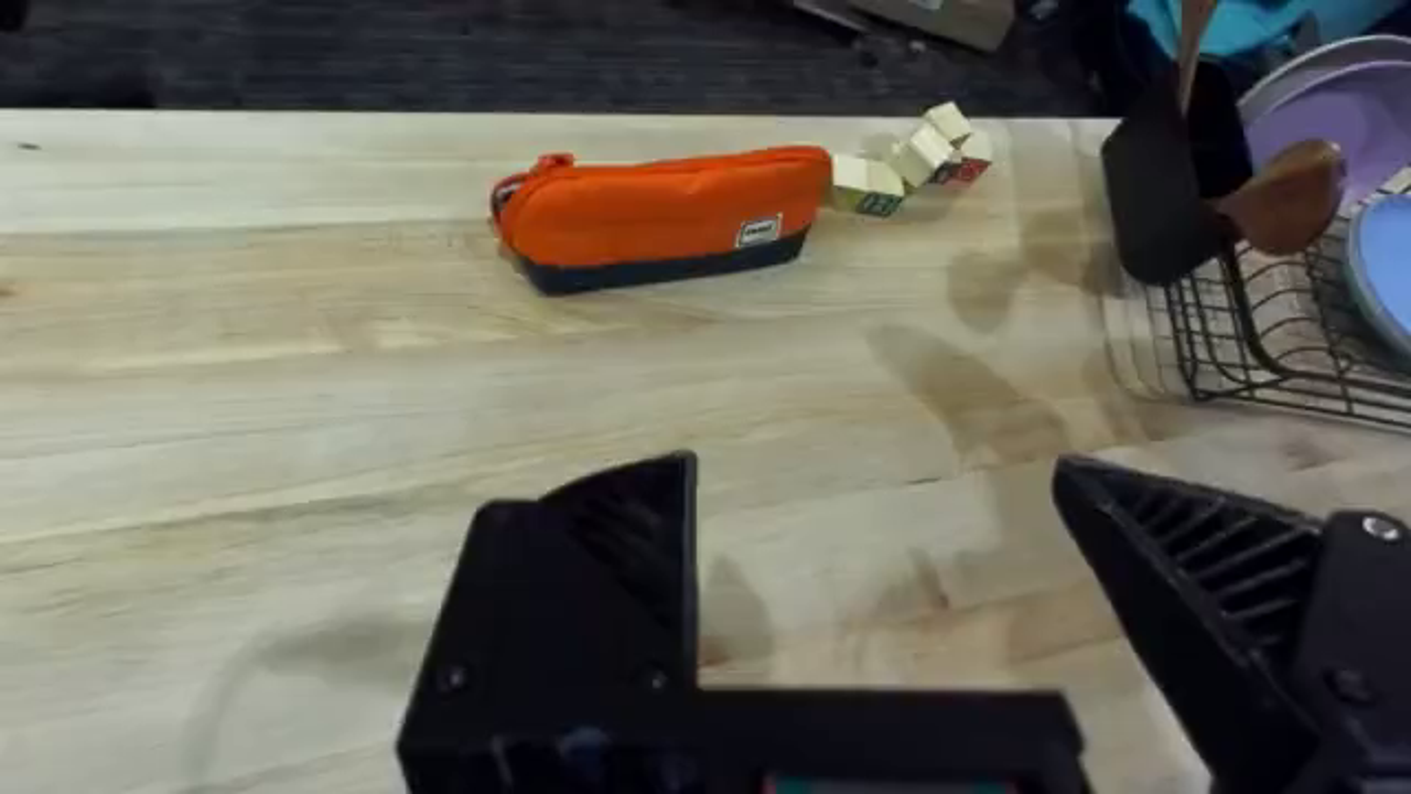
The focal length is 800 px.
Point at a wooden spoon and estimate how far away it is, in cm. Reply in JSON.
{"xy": [1282, 208], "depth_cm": 49.1}
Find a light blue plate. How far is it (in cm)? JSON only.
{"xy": [1379, 241], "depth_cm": 76.9}
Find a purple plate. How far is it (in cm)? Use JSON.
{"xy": [1350, 111], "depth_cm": 68.8}
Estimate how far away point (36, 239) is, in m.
0.472
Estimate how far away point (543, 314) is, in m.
0.543
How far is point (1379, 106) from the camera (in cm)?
68.5
